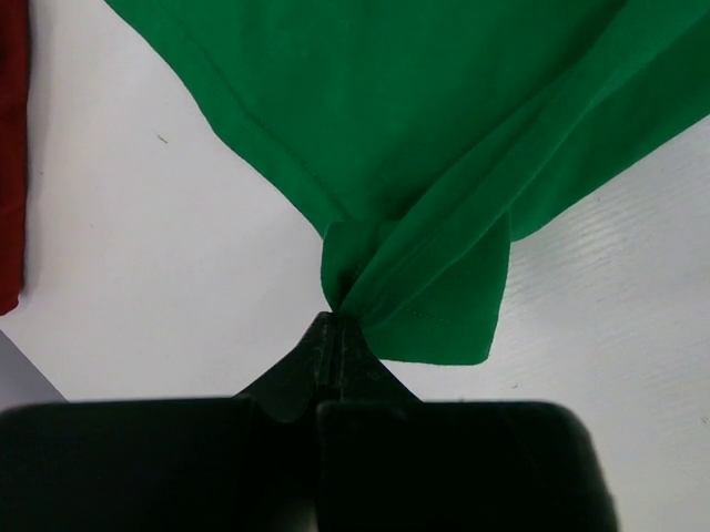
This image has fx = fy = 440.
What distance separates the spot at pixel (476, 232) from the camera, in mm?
The spot at pixel (476, 232) sits 177 millimeters from the camera.
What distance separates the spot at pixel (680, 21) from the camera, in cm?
The spot at pixel (680, 21) has a depth from the camera of 14.0 centimeters.
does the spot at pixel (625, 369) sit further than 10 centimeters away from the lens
yes
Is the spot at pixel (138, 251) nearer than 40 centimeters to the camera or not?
yes
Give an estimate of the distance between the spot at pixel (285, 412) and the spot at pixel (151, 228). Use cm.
distance from the spot at pixel (285, 412) to the spot at pixel (151, 228) is roughly 23.6 centimeters
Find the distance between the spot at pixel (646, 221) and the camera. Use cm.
From the lens, the spot at pixel (646, 221) is about 17.1 centimeters away.
